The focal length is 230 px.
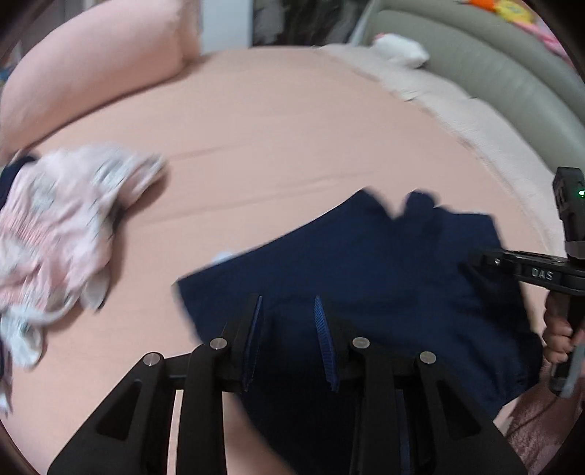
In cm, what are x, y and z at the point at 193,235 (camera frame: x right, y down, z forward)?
(-8.5, -0.7, 18.7)

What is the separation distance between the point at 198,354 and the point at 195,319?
8.4 cm

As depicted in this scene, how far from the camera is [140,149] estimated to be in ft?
0.831

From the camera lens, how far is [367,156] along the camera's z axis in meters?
0.269

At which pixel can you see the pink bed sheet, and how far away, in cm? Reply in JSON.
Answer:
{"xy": [256, 128], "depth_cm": 28.6}

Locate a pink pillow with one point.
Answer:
(95,62)

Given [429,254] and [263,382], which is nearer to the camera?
[263,382]

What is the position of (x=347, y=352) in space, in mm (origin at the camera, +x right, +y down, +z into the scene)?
(21, 40, 74)

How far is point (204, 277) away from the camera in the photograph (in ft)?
0.536

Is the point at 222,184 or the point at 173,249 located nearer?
the point at 173,249

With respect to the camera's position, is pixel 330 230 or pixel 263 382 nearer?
pixel 263 382

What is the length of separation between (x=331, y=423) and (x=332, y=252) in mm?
133

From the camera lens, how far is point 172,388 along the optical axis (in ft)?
0.204

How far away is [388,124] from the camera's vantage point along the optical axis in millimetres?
336

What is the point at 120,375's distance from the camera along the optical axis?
0.114m

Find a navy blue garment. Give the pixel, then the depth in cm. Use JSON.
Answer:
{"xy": [366, 263], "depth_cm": 18.2}

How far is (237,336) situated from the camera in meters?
0.082

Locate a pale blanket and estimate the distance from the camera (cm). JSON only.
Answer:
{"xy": [431, 91], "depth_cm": 47.6}

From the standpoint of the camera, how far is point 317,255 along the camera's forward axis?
0.184 m

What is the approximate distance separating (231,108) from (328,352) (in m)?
0.379

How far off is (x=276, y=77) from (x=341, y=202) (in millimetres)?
424
